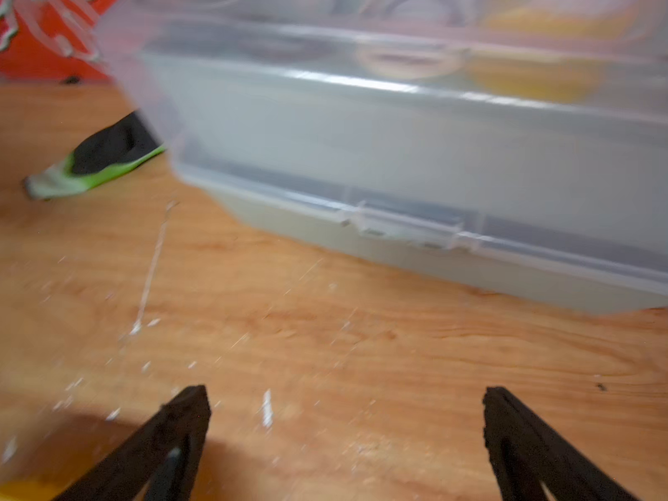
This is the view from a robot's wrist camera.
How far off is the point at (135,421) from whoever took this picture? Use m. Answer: ~0.287 m
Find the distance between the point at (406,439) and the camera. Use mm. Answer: ~247 mm
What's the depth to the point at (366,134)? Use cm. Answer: ~17.2 cm
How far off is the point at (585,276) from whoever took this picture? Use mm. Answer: ~171 mm
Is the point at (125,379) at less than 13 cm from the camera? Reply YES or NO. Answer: NO
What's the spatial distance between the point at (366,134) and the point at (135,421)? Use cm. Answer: ~32.8 cm
